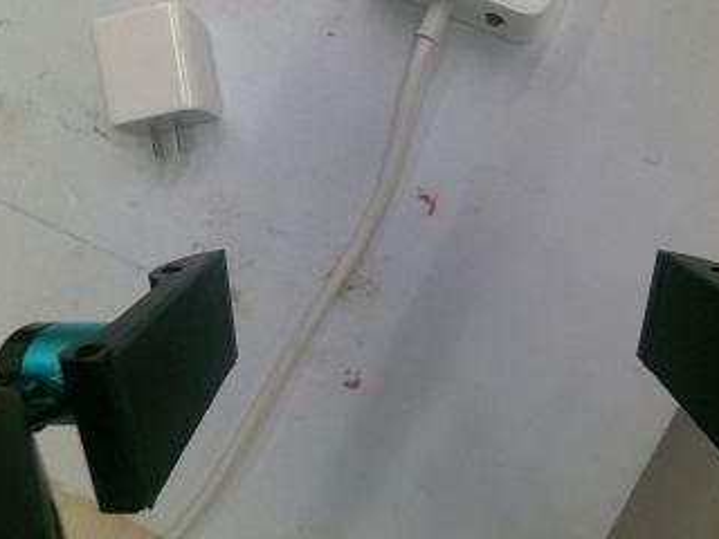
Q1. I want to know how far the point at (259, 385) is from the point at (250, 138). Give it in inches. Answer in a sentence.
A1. Measured point to point, the point at (259, 385) and the point at (250, 138) are 4.9 in apart.

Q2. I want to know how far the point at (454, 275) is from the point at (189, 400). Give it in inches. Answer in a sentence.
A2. Measured point to point, the point at (454, 275) and the point at (189, 400) are 6.4 in apart.

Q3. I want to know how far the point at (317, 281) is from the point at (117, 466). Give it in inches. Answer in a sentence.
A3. Measured point to point, the point at (317, 281) and the point at (117, 466) are 6.9 in apart.

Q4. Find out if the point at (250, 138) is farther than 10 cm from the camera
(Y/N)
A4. Y

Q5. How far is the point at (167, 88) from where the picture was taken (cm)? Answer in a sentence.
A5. The camera sees the point at (167, 88) at a depth of 22.4 cm.

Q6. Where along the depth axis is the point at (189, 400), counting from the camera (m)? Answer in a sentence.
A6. The point at (189, 400) appears at a camera distance of 0.089 m.

